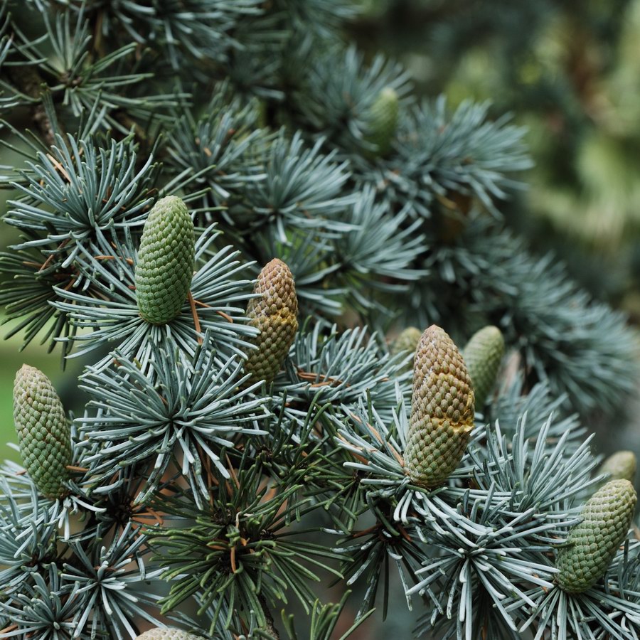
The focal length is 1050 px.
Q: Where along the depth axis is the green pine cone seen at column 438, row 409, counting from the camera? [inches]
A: Maybe 18.9 inches.
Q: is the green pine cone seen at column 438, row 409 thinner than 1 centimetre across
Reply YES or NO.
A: NO
